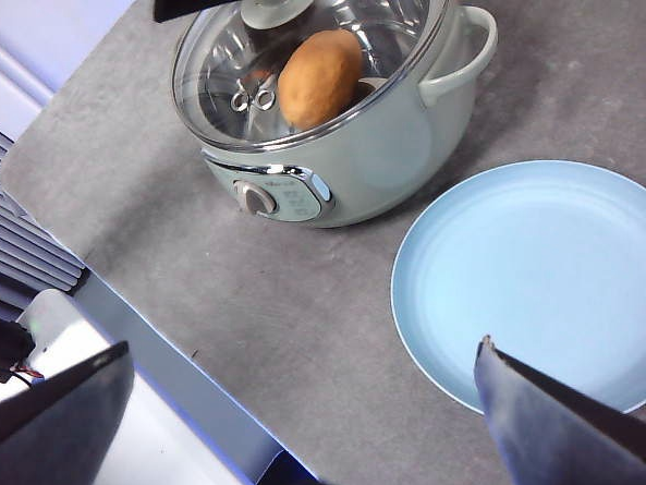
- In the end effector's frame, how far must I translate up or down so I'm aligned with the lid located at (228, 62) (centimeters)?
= up 7.8
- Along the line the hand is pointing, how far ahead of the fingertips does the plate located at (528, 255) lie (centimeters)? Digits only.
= 23.5
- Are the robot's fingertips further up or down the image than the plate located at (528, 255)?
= down
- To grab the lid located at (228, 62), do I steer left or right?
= left
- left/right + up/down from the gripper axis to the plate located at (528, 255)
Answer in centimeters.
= right 17.0 / down 6.0
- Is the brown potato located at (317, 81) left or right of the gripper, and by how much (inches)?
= right 0.4
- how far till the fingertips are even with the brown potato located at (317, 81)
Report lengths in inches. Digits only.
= 12.8
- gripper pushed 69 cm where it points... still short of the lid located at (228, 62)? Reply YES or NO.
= NO
